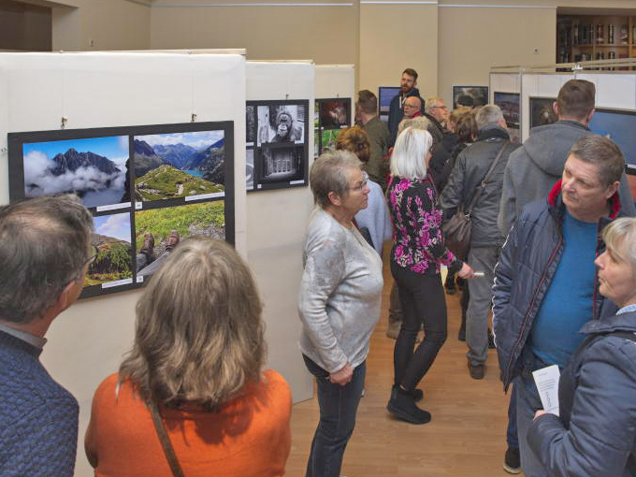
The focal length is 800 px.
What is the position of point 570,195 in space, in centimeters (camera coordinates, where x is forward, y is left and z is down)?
(272, -86, -15)

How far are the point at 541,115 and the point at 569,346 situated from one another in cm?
429

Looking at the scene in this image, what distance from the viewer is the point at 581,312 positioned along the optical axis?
8.93 feet

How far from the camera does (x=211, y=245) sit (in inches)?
71.5

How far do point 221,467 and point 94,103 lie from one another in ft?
6.18

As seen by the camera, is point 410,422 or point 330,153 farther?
point 410,422

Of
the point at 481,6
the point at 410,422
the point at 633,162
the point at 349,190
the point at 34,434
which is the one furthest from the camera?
the point at 481,6

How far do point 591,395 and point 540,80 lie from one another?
5241 mm

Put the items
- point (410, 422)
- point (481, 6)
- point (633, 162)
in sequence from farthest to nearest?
1. point (481, 6)
2. point (410, 422)
3. point (633, 162)

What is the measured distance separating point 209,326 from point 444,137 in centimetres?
576

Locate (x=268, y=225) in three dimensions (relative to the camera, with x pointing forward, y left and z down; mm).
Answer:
(4857, 297, -76)

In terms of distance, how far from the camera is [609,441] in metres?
1.90

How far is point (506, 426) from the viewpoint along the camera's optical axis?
4.86 meters

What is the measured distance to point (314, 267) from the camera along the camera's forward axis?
3.16 m

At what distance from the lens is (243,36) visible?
14.8m

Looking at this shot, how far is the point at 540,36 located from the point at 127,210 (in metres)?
12.1

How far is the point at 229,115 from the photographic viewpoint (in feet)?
12.1

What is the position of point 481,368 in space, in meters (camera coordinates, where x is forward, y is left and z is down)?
(5.64, -1.15, 0.92)

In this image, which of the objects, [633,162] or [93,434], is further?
[633,162]

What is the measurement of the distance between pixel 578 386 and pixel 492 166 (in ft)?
11.5

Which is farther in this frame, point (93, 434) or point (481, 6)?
point (481, 6)

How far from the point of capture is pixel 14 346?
166 cm

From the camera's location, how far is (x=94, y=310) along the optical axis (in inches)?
133
